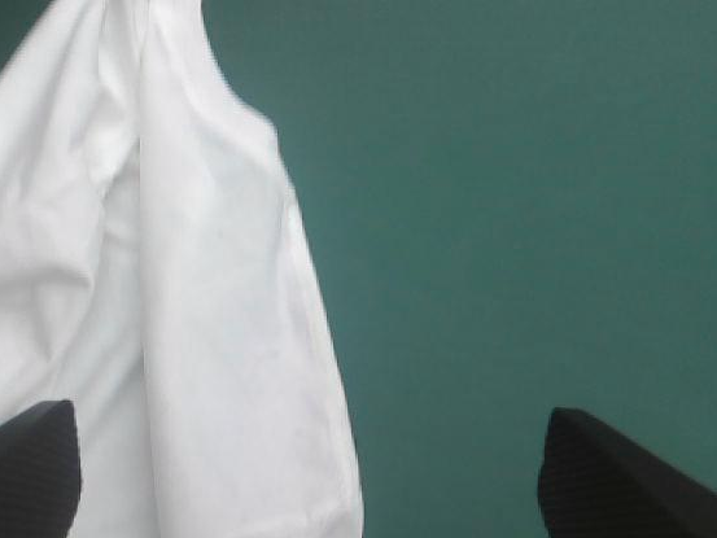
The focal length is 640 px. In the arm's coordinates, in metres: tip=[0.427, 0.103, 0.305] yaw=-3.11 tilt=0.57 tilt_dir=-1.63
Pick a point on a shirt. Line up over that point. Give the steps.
Shirt: at (215, 363)
Where the gripper would land: (279, 427)
Error right in the picture ~ -0.033 m
Error up in the picture ~ 0.031 m
Picture right, in the arm's axes = (cos(yaw), sin(yaw)) = (cos(-3.11), sin(-3.11)) = (-1.000, -0.032)
Picture up, in the arm's axes = (-sin(yaw), cos(yaw)) = (0.032, -1.000)
Move = error right * picture right + error up * picture up = -0.033 * (-1.000, -0.032) + 0.031 * (0.032, -1.000) = (0.034, -0.030) m
Target = tip + move = (0.427, 0.103) + (0.034, -0.030) = (0.461, 0.073) m
Distance to move = sqrt(0.034**2 + (-0.030)**2) = 0.045 m
Lined up already (within 0.02 m)? 0.045 >= 0.02, so no
